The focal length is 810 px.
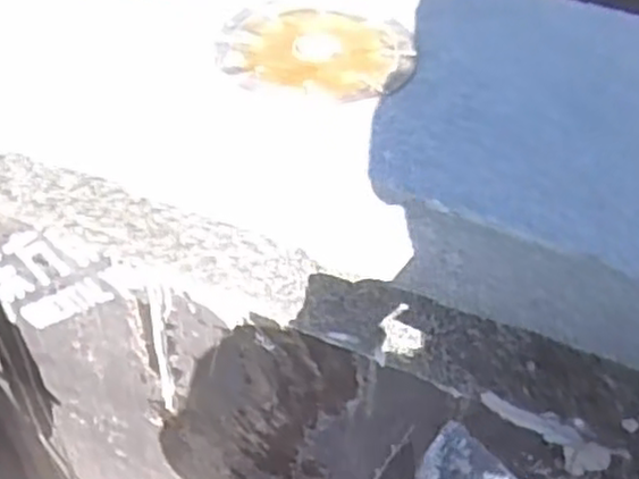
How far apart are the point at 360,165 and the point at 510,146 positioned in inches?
2.92

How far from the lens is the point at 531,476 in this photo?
521mm

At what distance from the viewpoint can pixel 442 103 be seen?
0.413 m

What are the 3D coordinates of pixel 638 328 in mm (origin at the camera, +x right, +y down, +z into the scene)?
(142, 40, 362)

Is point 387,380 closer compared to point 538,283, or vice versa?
point 538,283

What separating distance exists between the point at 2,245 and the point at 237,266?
0.239m

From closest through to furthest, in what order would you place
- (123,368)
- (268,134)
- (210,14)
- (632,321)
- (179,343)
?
(632,321), (268,134), (210,14), (179,343), (123,368)

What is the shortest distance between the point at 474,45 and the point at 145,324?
0.317m

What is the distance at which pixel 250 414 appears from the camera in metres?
0.632

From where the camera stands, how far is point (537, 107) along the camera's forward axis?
0.413 metres

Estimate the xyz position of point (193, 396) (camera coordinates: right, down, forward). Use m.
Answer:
(-0.102, 0.128, 0.655)

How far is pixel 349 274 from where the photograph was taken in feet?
1.411

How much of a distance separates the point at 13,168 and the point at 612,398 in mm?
369

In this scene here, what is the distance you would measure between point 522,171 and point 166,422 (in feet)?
1.458

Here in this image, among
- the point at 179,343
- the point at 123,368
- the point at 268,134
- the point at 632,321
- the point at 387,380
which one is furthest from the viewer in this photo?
the point at 123,368

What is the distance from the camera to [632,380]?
0.393 meters

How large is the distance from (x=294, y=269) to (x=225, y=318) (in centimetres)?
11.9

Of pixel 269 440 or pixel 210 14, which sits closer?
pixel 210 14

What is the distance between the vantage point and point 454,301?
406 millimetres

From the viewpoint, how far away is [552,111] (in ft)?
1.348

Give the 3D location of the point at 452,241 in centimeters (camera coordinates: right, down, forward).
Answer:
(6.1, 0.1, 37.5)

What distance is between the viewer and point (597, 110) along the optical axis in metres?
0.410

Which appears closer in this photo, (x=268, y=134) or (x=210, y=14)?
(x=268, y=134)
